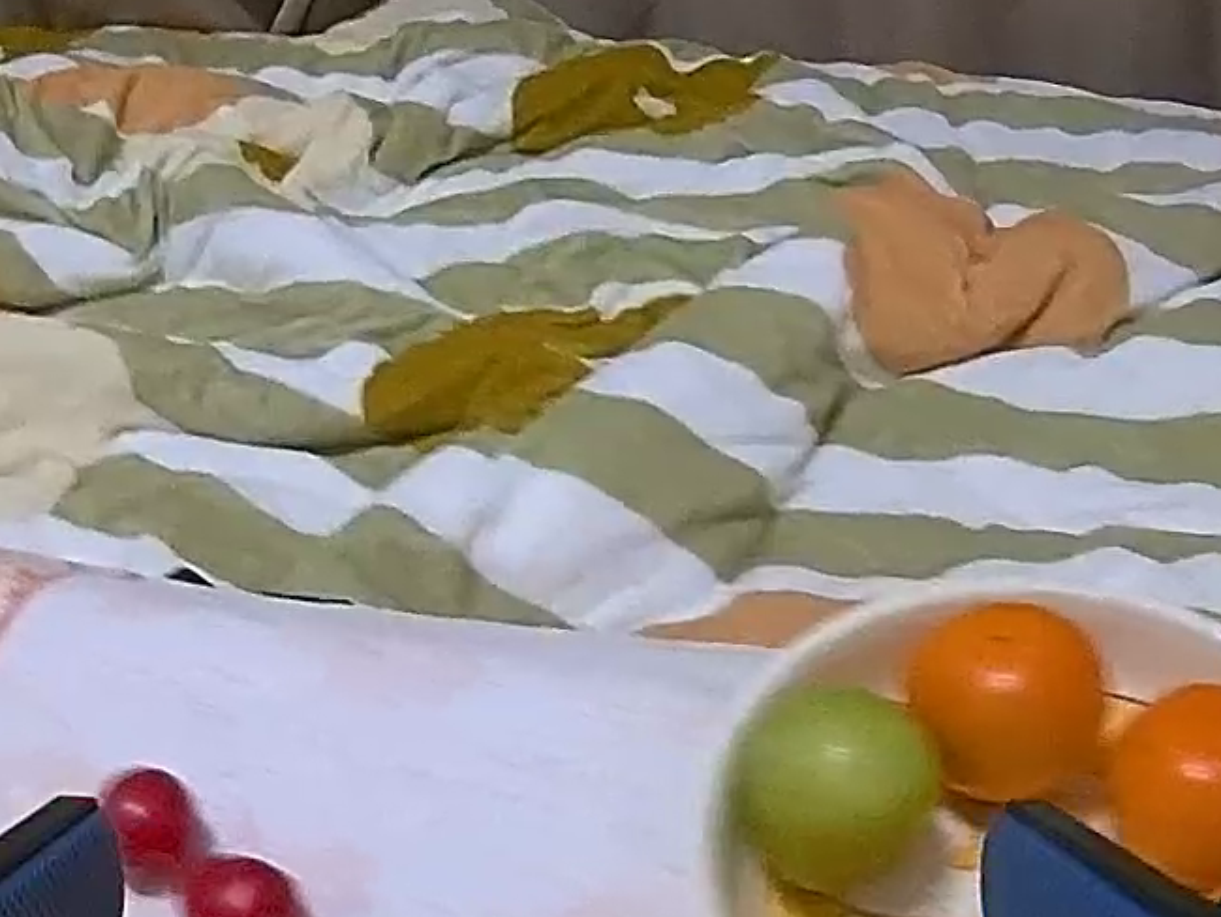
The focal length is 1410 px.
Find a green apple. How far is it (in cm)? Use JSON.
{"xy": [834, 788], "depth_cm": 33.8}
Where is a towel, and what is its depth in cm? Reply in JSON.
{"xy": [449, 756], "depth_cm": 41.5}
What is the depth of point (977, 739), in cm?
36.1
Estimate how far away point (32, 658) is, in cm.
45.9
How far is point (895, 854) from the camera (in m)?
0.339
